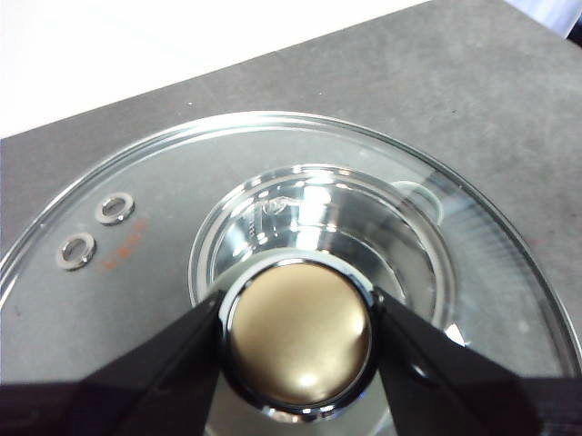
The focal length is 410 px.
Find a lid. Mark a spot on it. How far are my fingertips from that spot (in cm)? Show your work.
Where the fingertips would meet: pixel (297, 301), depth ≈ 13.3 cm
Lid: pixel (132, 244), depth ≈ 45.9 cm
Forward = object depth - fingertip depth = 45.9 - 13.3 = 32.6 cm
Right of the fingertips ≈ -18.3 cm
Down from the fingertips ≈ 0.2 cm
Distance = √(forward² + right² + down²) = √(32.6² + (-18.3)² + 0.2²) = 37.4 cm
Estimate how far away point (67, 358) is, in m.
0.443
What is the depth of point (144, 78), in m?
0.669
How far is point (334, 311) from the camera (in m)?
0.106
